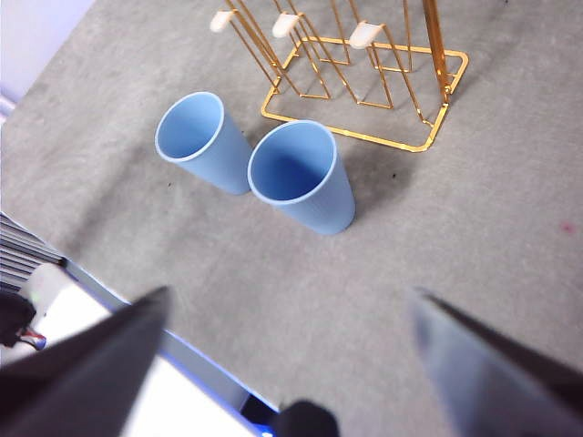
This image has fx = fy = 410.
(1) Range to the rack located at (x=364, y=82)?
A. 19.4 inches
B. 36.0 inches
C. 10.4 inches
Solution: A
(2) How far does the camera sit from pixel (x=276, y=238)?
A. 118.6 inches
B. 63.1 inches
C. 17.9 inches
D. 33.6 inches
Solution: C
(3) Depth estimate for pixel (x=211, y=132), please.
A. 12.5 inches
B. 18.9 inches
Solution: B
